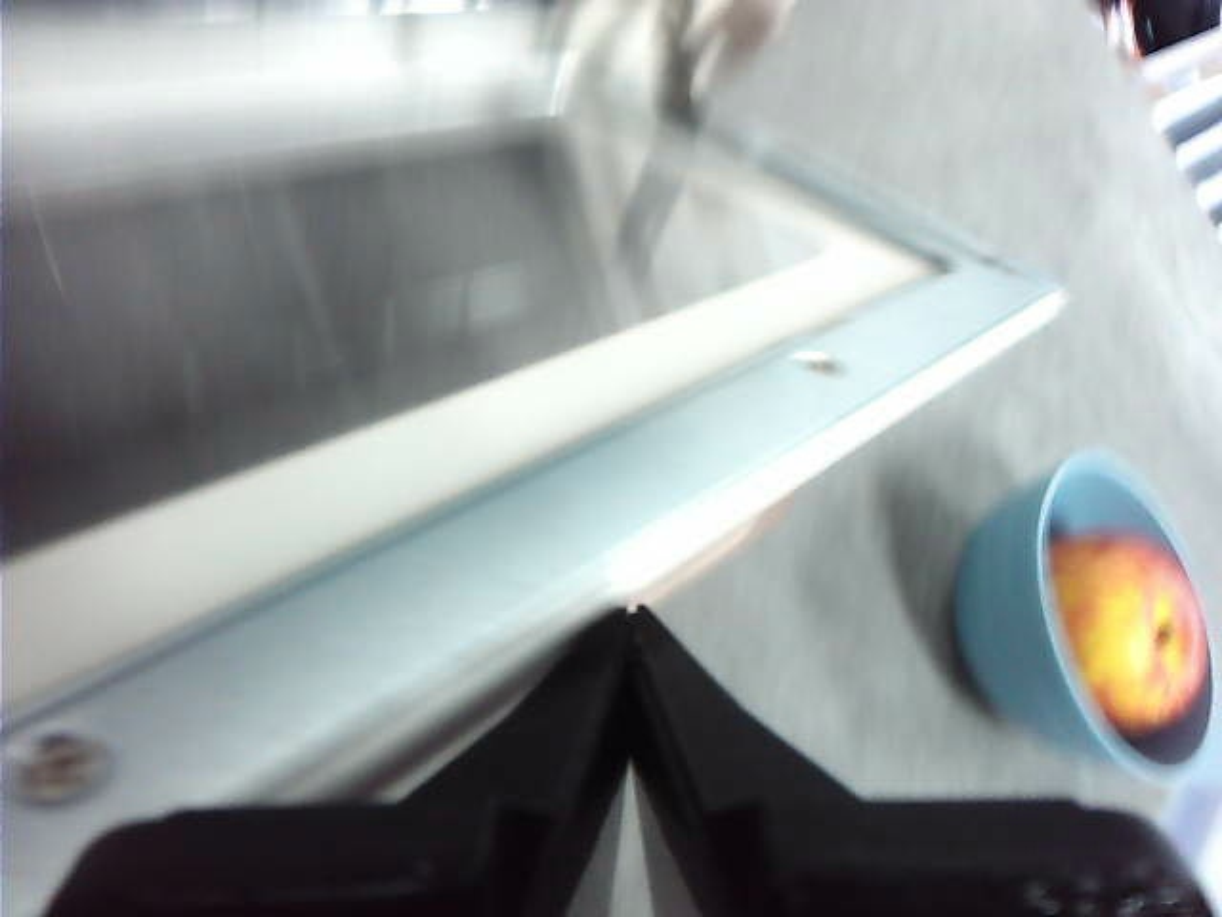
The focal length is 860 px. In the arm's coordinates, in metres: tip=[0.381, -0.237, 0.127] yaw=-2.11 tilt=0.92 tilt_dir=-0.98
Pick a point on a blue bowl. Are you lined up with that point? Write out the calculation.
Blue bowl: pixel (1007, 619)
Spot straight below the gripper: (388, 763)
Offset right in the picture ≈ 0.207 m
Offset up in the picture ≈ 0.057 m
Picture right, in the arm's axes = (cos(yaw), sin(yaw)) = (cos(-2.11), sin(-2.11)) = (-0.513, -0.858)
Picture up, in the arm's axes = (-sin(yaw), cos(yaw)) = (0.858, -0.513)
Move = offset right · picture right + offset up · picture up = 0.207 · (-0.513, -0.858) + 0.057 · (0.858, -0.513) = (-0.057, -0.207) m
New position = tip + move = (0.381, -0.237) + (-0.057, -0.207) = (0.324, -0.444) m
Distance to move = √((-0.057)² + (-0.207)²) = 0.215 m
Lined up (within 0.02 m)? 0.215 ≥ 0.02, so no
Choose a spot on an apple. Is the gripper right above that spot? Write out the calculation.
Apple: pixel (1127, 600)
Spot straight below the gripper: (388, 763)
Offset right in the picture ≈ 0.256 m
Offset up in the picture ≈ 0.066 m
Picture right, in the arm's axes = (cos(yaw), sin(yaw)) = (cos(-2.11), sin(-2.11)) = (-0.513, -0.858)
Picture up, in the arm's axes = (-sin(yaw), cos(yaw)) = (0.858, -0.513)
Move = offset right · picture right + offset up · picture up = 0.256 · (-0.513, -0.858) + 0.066 · (0.858, -0.513) = (-0.075, -0.254) m
New position = tip + move = (0.381, -0.237) + (-0.075, -0.254) = (0.306, -0.491) m
Distance to move = √((-0.075)² + (-0.254)²) = 0.265 m
Lined up (within 0.02 m)? 0.265 ≥ 0.02, so no
